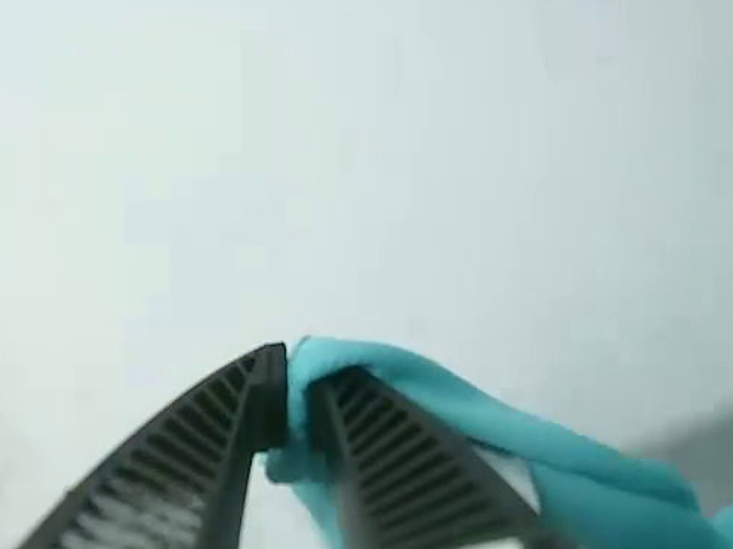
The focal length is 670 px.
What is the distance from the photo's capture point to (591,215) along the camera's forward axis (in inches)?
19.42

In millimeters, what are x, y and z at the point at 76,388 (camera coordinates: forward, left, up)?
(513, 225, -88)

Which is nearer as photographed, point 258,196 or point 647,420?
point 258,196

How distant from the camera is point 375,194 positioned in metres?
0.486

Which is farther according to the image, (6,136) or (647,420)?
(647,420)

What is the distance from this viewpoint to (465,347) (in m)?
0.512

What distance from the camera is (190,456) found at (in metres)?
0.096

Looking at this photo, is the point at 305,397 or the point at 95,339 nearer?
the point at 305,397

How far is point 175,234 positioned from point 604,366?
0.338m

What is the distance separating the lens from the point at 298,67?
467mm

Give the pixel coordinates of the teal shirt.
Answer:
(557,460)

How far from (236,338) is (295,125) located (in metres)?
0.166

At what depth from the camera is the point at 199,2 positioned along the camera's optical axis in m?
0.457

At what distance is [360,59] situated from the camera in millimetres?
467

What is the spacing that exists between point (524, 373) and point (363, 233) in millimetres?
164

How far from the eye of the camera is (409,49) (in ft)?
1.532

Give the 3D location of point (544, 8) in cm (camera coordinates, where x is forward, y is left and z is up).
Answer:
(46.4, -12.3, 18.5)

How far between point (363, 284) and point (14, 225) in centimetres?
26.3
